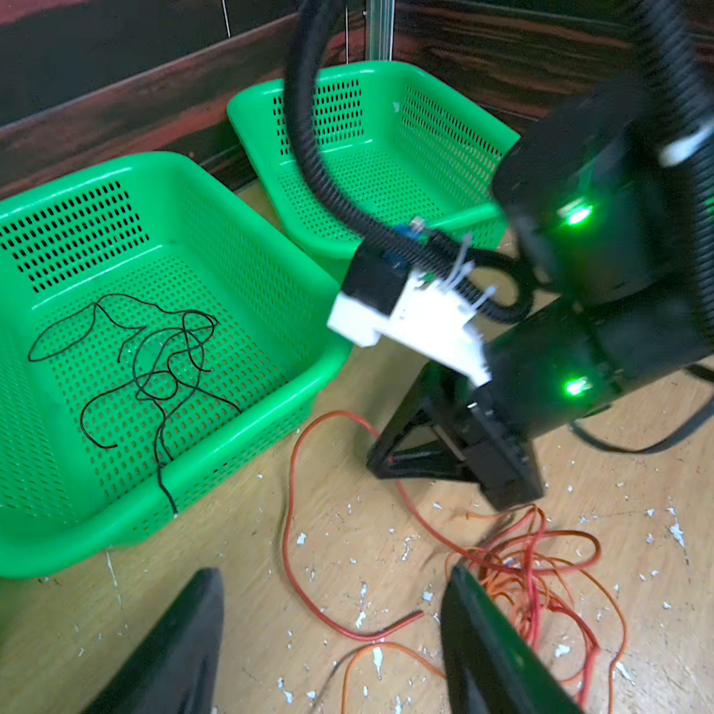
For the black corrugated hose located at (680,93) to switch to the other side of the gripper, must it move right or left in the camera's view?
A) right B) left

B

Would it be wrong to say the gripper is to the right of the black corrugated hose located at (680,93) in the wrist camera image?
A) yes B) no

A

Of the two sideways gaps around the green light located at (578,385), is the gap to the left border the smaller one?
A) yes B) no

B

If a level laser beam moves downward across the image from its top, which of the black corrugated hose located at (680,93) or the green light located at (578,385) does it cross first?
A) the green light B) the black corrugated hose

B

